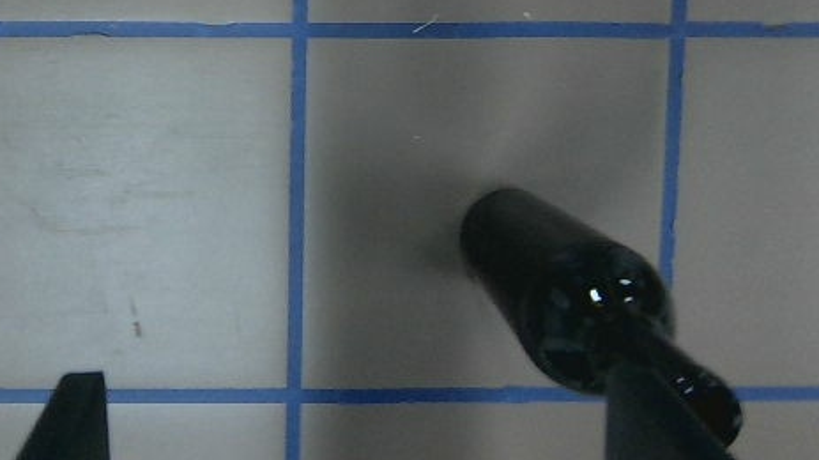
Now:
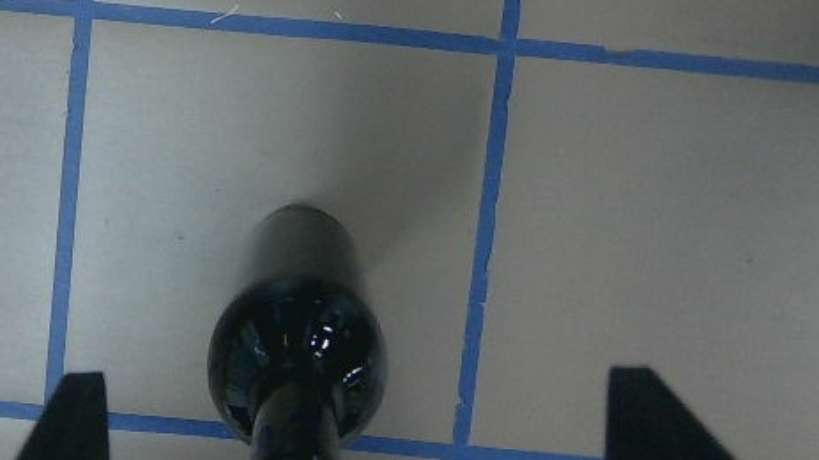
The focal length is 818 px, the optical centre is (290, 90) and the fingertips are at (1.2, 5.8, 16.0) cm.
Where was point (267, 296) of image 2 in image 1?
[558, 265]
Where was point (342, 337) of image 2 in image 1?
[639, 285]
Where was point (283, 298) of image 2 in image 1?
[574, 263]
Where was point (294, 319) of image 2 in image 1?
[593, 278]
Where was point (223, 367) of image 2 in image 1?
[537, 325]
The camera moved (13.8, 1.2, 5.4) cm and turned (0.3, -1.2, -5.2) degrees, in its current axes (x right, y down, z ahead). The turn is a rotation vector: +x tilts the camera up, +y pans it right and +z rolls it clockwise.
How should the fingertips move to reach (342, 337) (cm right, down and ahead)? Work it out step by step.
Match in image 1: (639, 285)
Lens distortion: small
With the camera's turn undone = (639, 285) rotated by (-0.3, 1.2, 5.2) degrees = (640, 323)
Parallax in x = 640 − 342 = 298 px
Pixels from centre = 640 − 290 = 350 px
Depth = (focal length × move right − pixels from centre × move ahead) / parallax = (818 × 13.8 − 350 × 5.4) / 298 = (11288.4 − 1890) / 298 = 9398.4 / 298 = 31.5 cm
Right of the camera = (x − centre x) × depth / focal length = (342 − 290) × 31.5 / 818 = 2.0 cm
Down from the camera = (y − centre y) × depth / focal length = (337 − 90) × 31.5 / 818 = 9.5 cm
From the fingertips = (right, down, depth) − fingertips = (2.0, 9.5, 31.5) − (1.2, 5.8, 16.0) = (0.8, 3.7, 15.5) cm
Is that point where the fingertips would close? no
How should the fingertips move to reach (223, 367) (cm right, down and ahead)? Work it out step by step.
Match in image 1: (537, 325)
Lens distortion: small
With the camera's turn undone = (537, 325) rotated by (-0.3, 1.2, 5.2) degrees = (533, 354)
Parallax in x = 533 − 223 = 310 px
Pixels from centre = 533 − 290 = 243 px
Depth = (focal length × move right − pixels from centre × move ahead) / parallax = (818 × 13.8 − 243 × 5.4) / 310 = (11288.4 − 1312.2) / 310 = 9976.2 / 310 = 32.2 cm
Right of the camera = (x − centre x) × depth / focal length = (223 − 290) × 32.2 / 818 = -2.6 cm
Down from the camera = (y − centre y) × depth / focal length = (367 − 90) × 32.2 / 818 = 10.9 cm
From the fingertips = (right, down, depth) − fingertips = (-2.6, 10.9, 32.2) − (1.2, 5.8, 16.0) = (-3.8, 5.1, 16.2) cm
Is that point where the fingertips would close? no
